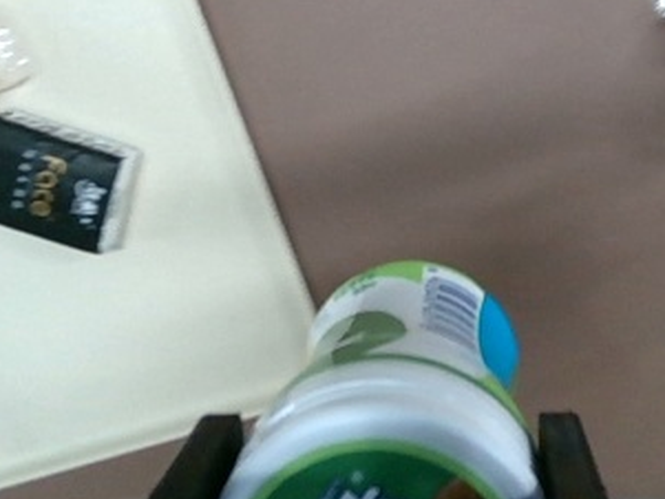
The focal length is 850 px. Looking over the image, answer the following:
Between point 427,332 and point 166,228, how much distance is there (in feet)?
1.045

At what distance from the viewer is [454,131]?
42.8cm

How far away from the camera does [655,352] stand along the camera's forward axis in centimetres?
45.2

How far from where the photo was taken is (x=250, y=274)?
0.468 meters

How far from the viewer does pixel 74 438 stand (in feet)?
1.702

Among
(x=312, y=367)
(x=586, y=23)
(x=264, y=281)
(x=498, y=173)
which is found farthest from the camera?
(x=264, y=281)

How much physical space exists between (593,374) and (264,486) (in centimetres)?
36.2

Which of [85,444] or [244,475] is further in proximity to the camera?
[85,444]

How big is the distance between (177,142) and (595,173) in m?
0.216

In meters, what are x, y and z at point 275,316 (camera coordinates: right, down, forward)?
(-0.029, 0.035, 0.474)

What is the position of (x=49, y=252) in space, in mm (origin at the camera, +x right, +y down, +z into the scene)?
(-149, 0, 482)

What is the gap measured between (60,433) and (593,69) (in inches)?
14.10

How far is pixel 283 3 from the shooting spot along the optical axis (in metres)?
0.419

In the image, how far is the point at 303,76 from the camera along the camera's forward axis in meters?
0.430

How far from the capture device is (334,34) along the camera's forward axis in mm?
421

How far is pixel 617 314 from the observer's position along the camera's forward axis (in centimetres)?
44.8

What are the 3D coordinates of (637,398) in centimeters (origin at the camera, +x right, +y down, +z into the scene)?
(16.8, 8.3, 46.2)

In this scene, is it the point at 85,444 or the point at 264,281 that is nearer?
the point at 264,281

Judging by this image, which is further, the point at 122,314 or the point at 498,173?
the point at 122,314

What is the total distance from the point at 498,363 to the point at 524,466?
2.08 inches

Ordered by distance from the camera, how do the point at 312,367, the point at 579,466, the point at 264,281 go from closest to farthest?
1. the point at 579,466
2. the point at 312,367
3. the point at 264,281

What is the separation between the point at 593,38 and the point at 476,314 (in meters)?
0.260

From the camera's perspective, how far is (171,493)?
4.98 inches
